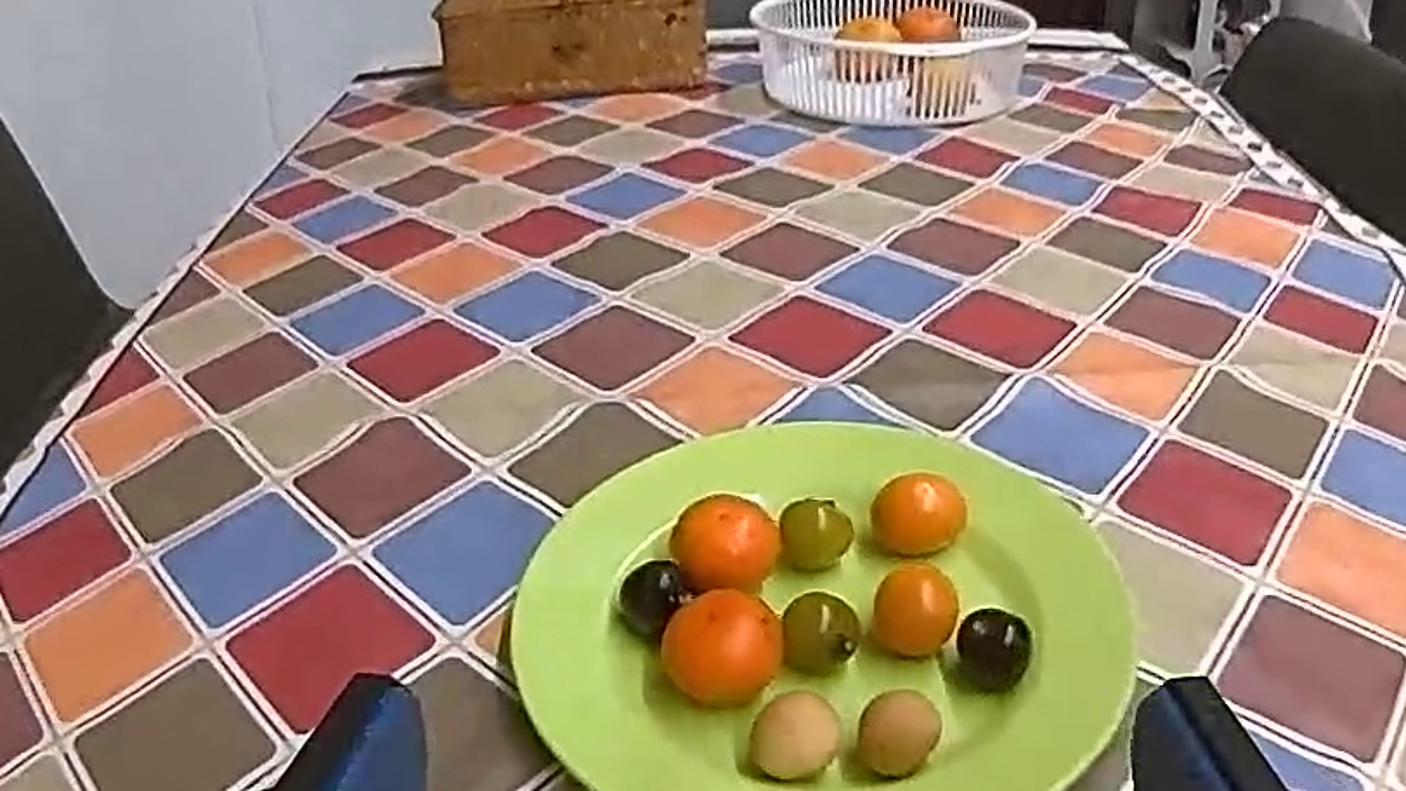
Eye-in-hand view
Q1. Would you mind estimating how wide the orange located at x=718, y=654 is? Use meters. Digits only.
A1. 0.039

Q2. Check which of the orange located at x=718, y=654 and the wicker box is farther from the camera.
A2. wicker box

Q3. What depth would a depth sensor at the camera report for the white basket? Use meters. Digits only.
A3. 0.846

